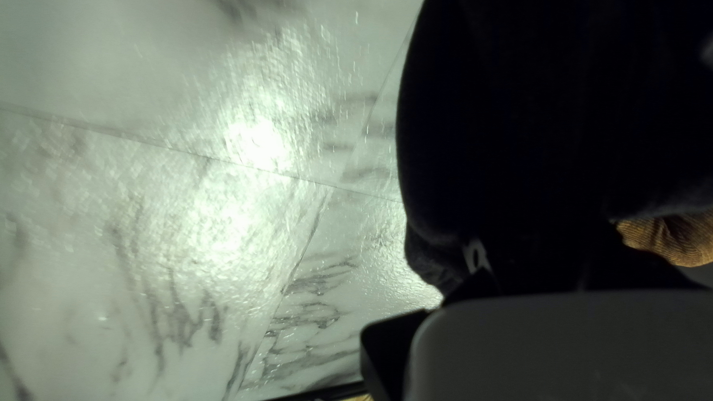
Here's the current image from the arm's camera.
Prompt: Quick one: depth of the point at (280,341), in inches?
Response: I'd estimate 18.9 inches.

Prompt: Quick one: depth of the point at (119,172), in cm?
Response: About 28.1 centimetres from the camera.

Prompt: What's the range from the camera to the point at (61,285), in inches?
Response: The depth is 11.8 inches.

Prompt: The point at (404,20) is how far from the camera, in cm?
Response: I'd estimate 34.4 centimetres.

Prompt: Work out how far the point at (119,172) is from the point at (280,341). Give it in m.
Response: Somewhere around 0.278 metres.

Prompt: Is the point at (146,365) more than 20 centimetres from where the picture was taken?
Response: yes

